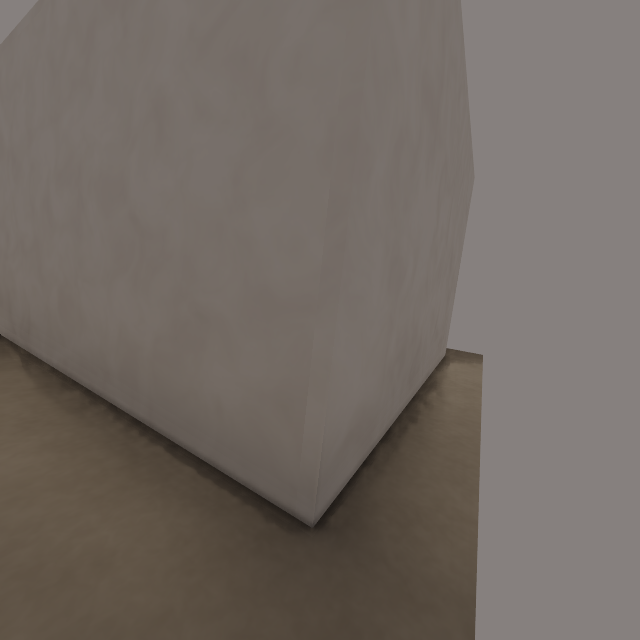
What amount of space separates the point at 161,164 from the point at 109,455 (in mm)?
1392

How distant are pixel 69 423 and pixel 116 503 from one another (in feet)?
2.496

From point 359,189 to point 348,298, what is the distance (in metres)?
0.358

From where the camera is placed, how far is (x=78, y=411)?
1.615 meters

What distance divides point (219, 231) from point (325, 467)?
3.373 ft

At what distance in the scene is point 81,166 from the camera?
5.891 feet

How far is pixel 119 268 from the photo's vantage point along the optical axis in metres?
1.616

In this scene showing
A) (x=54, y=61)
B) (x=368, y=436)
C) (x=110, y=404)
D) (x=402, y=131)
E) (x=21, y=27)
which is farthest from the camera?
(x=21, y=27)

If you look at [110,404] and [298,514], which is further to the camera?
[110,404]

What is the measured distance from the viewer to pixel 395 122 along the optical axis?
1.094 m

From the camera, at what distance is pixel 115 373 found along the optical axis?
170.4 centimetres

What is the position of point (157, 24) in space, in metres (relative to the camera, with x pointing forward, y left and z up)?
(1.320, 0.769, 1.398)

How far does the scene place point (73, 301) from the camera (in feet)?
6.442

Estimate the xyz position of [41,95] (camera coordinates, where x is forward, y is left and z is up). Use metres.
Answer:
(2.068, 2.064, 1.664)

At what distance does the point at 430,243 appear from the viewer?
2.050 metres

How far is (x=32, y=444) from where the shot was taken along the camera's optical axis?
1.292 meters

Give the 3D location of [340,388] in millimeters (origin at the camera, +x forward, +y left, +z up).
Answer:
(1031, -76, -253)

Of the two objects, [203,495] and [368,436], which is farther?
[368,436]

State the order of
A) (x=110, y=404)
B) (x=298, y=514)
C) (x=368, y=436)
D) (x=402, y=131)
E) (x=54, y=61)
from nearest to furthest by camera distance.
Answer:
(x=298, y=514) → (x=402, y=131) → (x=368, y=436) → (x=110, y=404) → (x=54, y=61)

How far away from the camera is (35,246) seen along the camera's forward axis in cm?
228.9

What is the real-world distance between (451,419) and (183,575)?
1.847 metres

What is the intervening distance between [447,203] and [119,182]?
2398 millimetres

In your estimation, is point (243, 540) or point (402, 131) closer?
point (243, 540)
